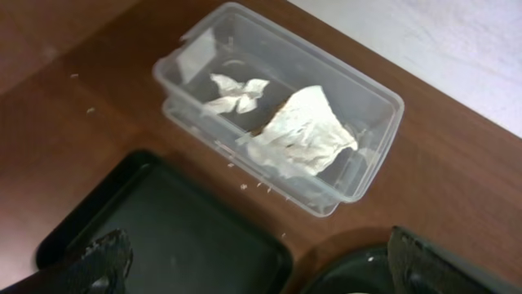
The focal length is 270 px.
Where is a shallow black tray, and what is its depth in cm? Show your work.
Position in the image: (205, 253)
Opposite edges: (78, 206), (291, 263)
Span in pixels = sqrt((291 - 78)^2 + (263 - 206)^2) = 220 px
Physical span: about 28.9 cm
Distance = focal length * physical span / span in pixels = 270 * 28.9 / 220 = 35.5 cm
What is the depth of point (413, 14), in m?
0.46
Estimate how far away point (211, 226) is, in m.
0.38
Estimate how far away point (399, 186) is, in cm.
44.0
